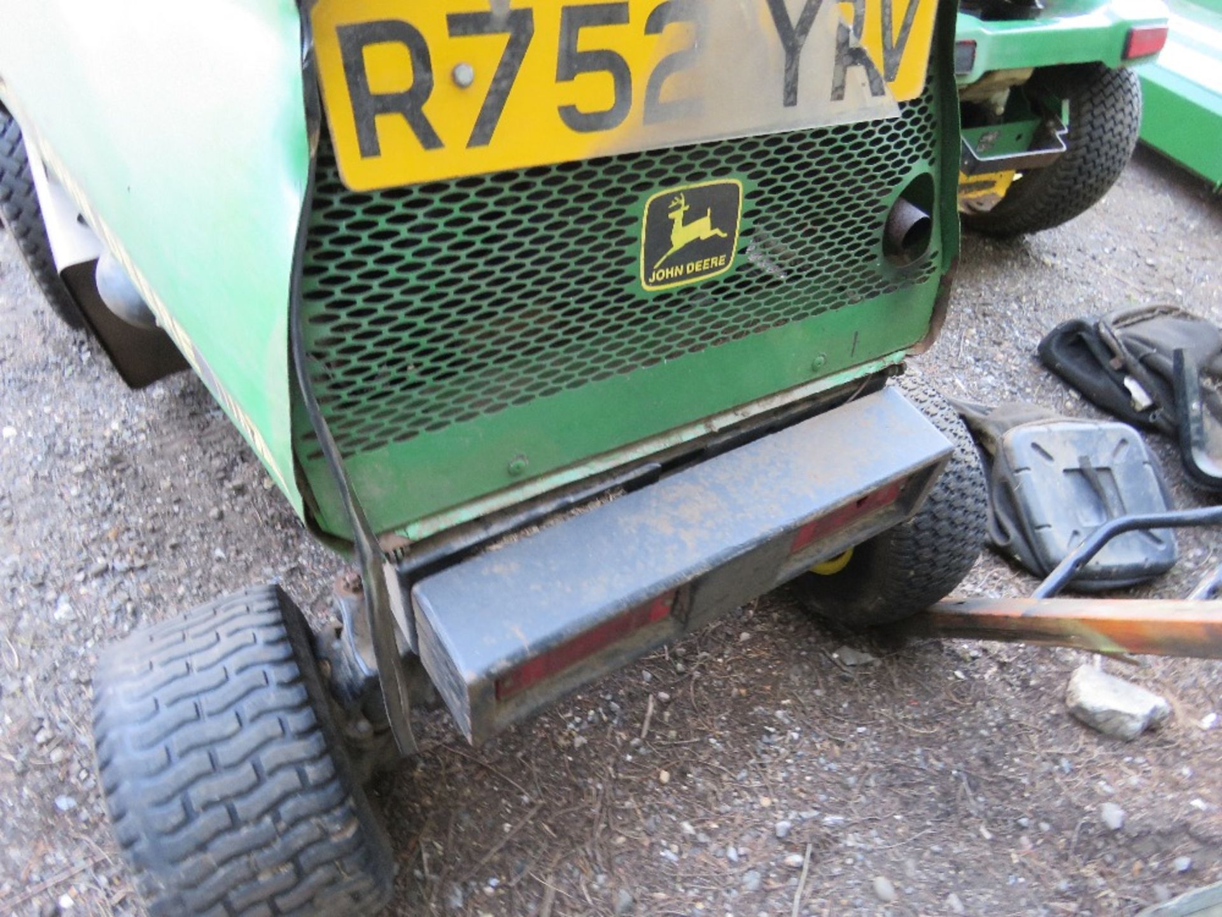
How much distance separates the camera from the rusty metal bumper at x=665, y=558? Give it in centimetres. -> Approximately 86.1 centimetres.
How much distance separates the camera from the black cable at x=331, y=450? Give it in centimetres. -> Approximately 72.9 centimetres.
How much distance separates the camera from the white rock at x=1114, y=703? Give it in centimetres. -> Approximately 124.1 centimetres.
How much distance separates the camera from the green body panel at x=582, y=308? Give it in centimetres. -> Approximately 81.7 centimetres.
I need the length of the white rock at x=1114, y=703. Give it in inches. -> I'd put the white rock at x=1114, y=703 at 4.2 inches.
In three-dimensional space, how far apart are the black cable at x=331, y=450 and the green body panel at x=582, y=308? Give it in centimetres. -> About 20.7 centimetres, straight-line.
